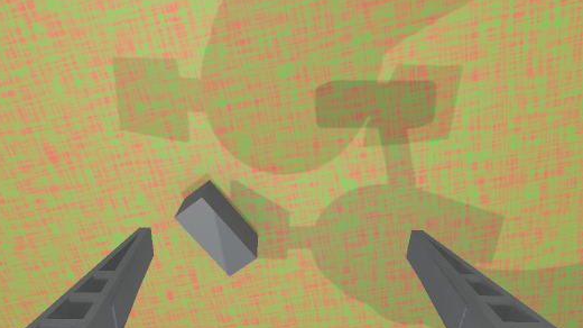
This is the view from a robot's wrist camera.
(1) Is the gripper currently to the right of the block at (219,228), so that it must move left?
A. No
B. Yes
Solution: B
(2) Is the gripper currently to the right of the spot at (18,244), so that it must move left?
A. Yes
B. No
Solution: A
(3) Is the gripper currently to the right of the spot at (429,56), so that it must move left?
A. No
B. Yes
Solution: A
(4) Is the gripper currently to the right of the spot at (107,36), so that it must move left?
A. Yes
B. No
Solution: A
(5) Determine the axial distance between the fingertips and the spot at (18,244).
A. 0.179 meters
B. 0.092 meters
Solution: B
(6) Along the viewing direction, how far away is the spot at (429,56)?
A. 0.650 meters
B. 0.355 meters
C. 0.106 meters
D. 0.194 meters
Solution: D
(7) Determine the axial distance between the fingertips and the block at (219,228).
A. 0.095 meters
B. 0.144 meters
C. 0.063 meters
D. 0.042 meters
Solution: C
